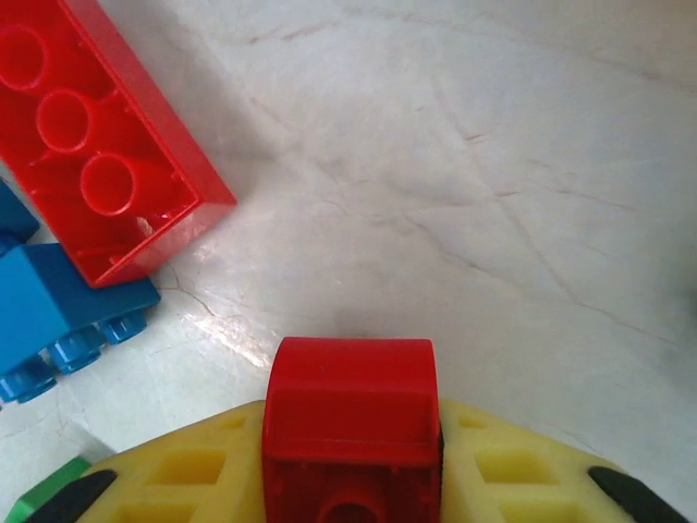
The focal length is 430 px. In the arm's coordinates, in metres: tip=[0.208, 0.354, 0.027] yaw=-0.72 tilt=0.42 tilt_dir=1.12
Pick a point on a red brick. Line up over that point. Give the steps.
Red brick: at (351, 404)
Going straight down, the gripper lands at: (350, 424)
Gap right in the picture ≈ 0.002 m
Gap up in the picture ≈ 0.011 m
Picture right, in the arm's axes = (cos(yaw), sin(yaw)) = (cos(-0.72), sin(-0.72)) = (0.752, -0.659)
Picture up, in the arm's axes = (-sin(yaw), cos(yaw)) = (0.659, 0.752)
Move = gap right × picture right + gap up × picture up = 0.002 × (0.752, -0.659) + 0.011 × (0.659, 0.752) = (0.009, 0.007) m
Goal = tip + move = (0.208, 0.354) + (0.009, 0.007) = (0.217, 0.361) m
Distance to move = √(0.009² + 0.007²) = 0.011 m
Lined up to begin with (within 0.02 m)? 0.011 < 0.02, so yes
